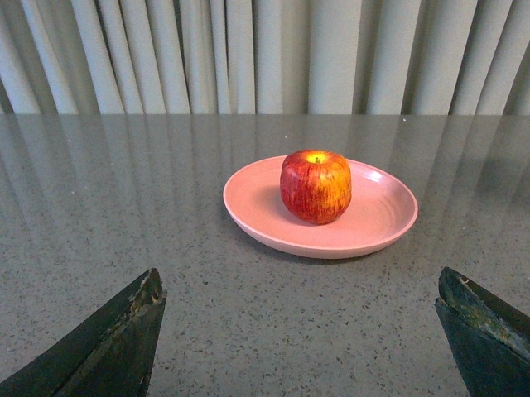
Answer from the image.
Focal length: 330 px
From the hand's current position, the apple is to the right.
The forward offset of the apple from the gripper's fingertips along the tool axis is 19 cm.
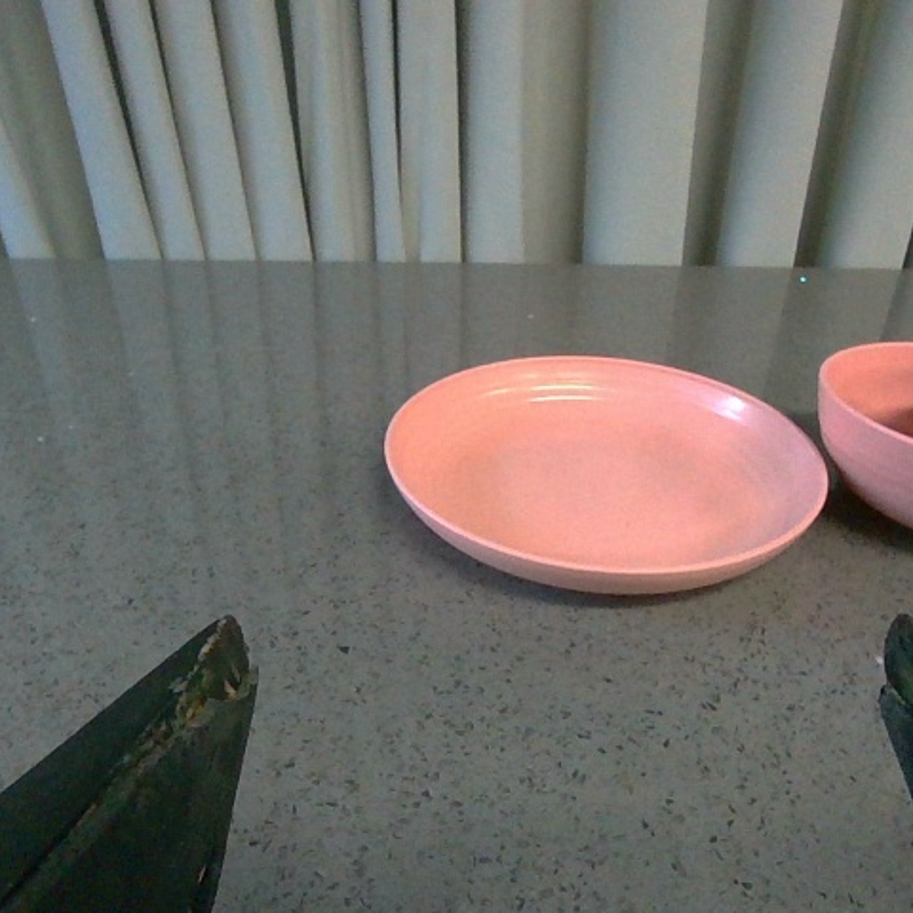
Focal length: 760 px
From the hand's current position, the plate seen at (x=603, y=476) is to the right.
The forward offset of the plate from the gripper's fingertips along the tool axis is 24 cm.
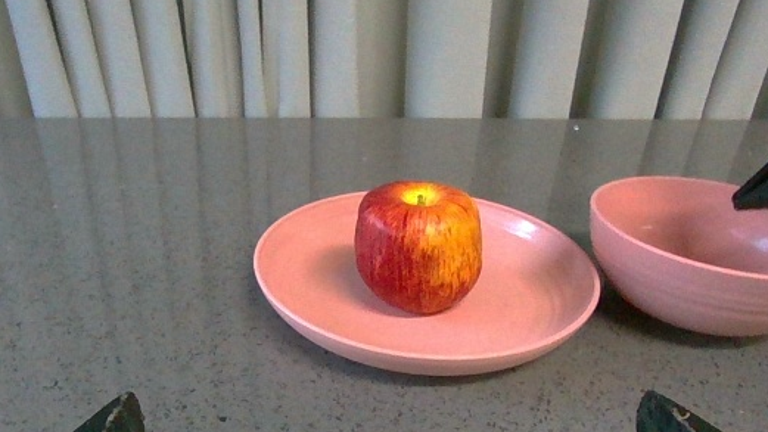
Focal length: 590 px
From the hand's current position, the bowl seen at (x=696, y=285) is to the right.
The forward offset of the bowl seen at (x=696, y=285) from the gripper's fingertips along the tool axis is 17 cm.
